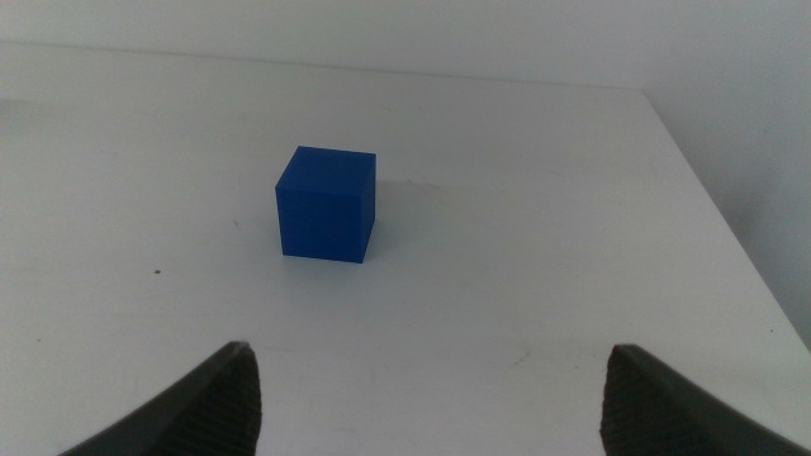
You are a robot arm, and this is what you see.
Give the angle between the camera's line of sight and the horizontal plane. 37 deg
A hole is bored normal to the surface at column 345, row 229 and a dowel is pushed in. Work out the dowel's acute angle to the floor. 3 deg
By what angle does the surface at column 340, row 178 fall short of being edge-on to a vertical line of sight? 88 deg
